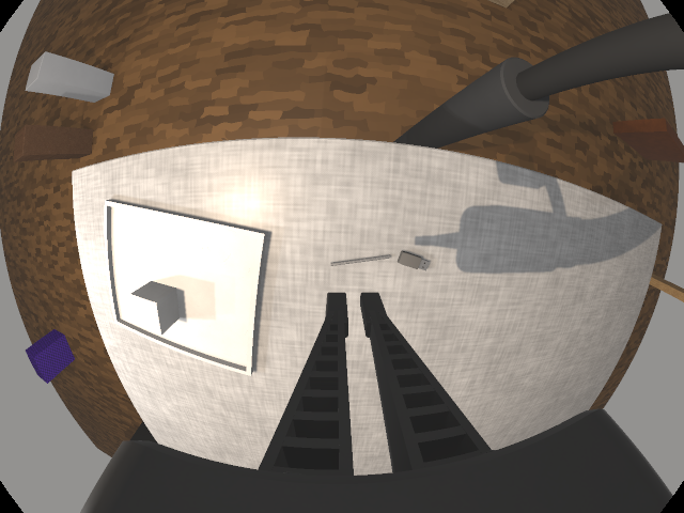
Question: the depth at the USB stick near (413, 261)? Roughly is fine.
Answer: 291 millimetres.

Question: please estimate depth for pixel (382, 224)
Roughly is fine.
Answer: 288 millimetres.

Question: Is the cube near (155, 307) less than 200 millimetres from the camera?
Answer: No.

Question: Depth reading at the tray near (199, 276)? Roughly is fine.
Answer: 302 millimetres.

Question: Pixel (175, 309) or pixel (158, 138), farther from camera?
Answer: Pixel (158, 138).

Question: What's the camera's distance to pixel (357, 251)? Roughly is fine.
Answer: 297 millimetres.

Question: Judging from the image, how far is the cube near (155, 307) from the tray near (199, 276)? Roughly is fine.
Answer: 75 millimetres.

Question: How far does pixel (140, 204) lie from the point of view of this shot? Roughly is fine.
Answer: 276 millimetres.

